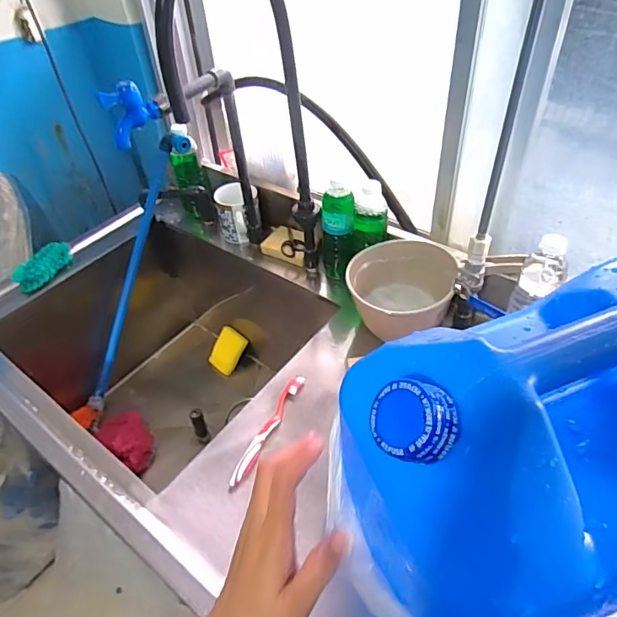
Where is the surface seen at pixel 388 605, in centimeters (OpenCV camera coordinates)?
(4.9, 17.9, 29.5)

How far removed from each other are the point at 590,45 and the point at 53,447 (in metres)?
0.90

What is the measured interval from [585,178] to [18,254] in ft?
3.72

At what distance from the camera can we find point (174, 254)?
1185 millimetres

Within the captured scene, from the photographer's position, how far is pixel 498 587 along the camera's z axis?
0.720ft

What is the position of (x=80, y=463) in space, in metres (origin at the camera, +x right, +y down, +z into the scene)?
(-0.317, 0.214, 0.678)

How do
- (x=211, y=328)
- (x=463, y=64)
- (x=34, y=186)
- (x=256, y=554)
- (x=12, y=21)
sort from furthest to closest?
(x=211, y=328) > (x=34, y=186) > (x=12, y=21) > (x=463, y=64) > (x=256, y=554)

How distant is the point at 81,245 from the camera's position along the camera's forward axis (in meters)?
1.04

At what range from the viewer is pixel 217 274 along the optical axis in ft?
4.22

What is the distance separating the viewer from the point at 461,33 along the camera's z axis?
2.110ft

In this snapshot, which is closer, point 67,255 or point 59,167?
point 67,255

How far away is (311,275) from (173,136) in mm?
395

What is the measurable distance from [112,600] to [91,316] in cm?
74.2

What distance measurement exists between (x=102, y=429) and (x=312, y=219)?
0.70m

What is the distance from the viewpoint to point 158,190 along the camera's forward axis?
39.60 inches

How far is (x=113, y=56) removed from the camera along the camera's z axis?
3.472 feet

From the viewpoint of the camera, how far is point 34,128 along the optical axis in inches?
42.02

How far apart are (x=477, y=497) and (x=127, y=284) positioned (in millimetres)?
981

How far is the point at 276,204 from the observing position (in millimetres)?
995

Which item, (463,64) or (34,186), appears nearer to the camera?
(463,64)

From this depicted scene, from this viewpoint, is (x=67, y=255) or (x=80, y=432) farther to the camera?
(x=67, y=255)

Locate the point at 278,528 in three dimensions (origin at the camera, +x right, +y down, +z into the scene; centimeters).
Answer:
(-2.0, 15.1, 33.5)

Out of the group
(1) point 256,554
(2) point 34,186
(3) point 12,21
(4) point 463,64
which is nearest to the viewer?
(1) point 256,554
